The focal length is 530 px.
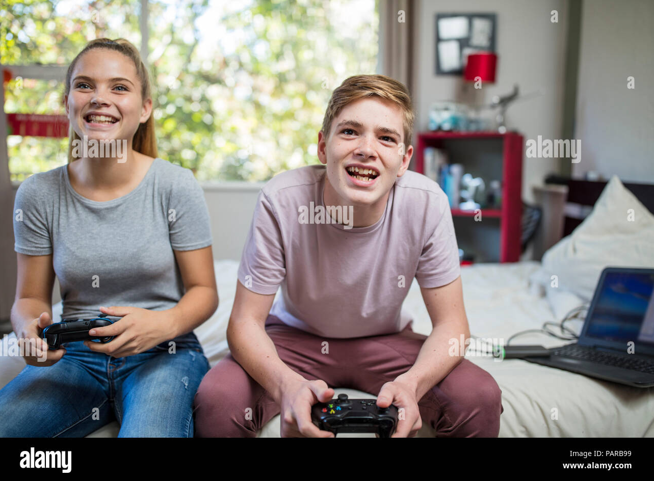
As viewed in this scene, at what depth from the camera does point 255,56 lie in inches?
142

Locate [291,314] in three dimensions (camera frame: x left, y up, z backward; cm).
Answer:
(9, -18, -128)

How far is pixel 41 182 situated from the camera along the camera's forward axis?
1.15 m

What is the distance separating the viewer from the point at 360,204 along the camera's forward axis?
1.05 meters

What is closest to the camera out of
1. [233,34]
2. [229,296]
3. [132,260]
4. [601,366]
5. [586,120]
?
[132,260]

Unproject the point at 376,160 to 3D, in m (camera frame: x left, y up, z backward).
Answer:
(-0.10, 0.16, -1.05)

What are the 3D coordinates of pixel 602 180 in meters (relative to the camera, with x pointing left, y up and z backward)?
(-1.25, 0.27, -2.42)

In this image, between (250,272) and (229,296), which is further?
(229,296)

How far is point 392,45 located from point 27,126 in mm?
2112

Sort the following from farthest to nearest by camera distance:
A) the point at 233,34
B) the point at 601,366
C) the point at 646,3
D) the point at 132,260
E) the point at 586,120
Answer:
the point at 233,34, the point at 586,120, the point at 646,3, the point at 601,366, the point at 132,260

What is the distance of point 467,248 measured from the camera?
3.30 m

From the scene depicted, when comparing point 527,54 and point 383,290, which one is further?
point 527,54

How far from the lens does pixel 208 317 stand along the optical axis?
3.90 ft

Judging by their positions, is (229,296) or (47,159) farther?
(47,159)

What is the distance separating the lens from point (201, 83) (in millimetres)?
3625

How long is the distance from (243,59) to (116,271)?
2.82 meters

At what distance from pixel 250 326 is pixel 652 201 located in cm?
165

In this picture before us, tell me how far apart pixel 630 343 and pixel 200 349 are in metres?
1.13

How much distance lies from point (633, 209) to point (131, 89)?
65.0 inches

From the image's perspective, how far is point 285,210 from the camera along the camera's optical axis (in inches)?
45.2

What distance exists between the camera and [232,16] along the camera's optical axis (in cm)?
355

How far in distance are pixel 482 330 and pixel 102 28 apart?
2.91 metres

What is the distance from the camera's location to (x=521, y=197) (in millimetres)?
3082
